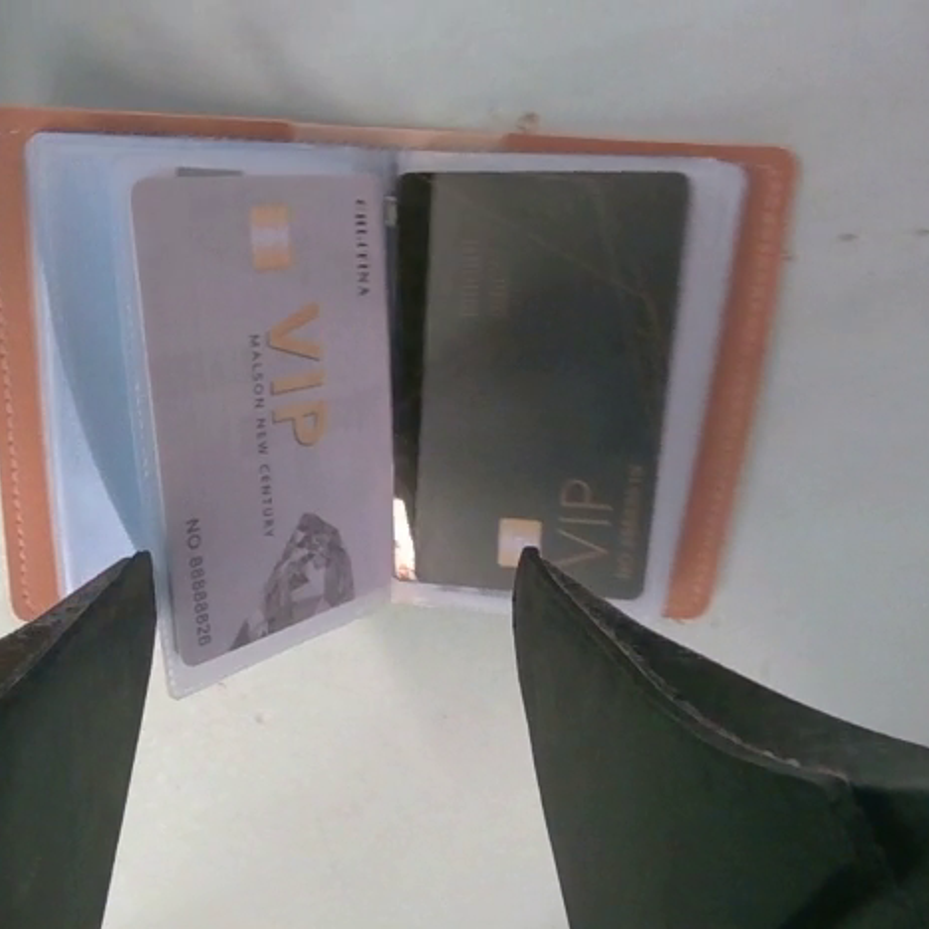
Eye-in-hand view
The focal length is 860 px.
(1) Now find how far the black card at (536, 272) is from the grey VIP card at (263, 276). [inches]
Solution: About 2.3 in.
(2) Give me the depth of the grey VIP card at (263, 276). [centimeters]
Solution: About 14.9 cm.
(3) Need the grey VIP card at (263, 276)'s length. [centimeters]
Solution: About 8.3 cm.
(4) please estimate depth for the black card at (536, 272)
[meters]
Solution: About 0.172 m.
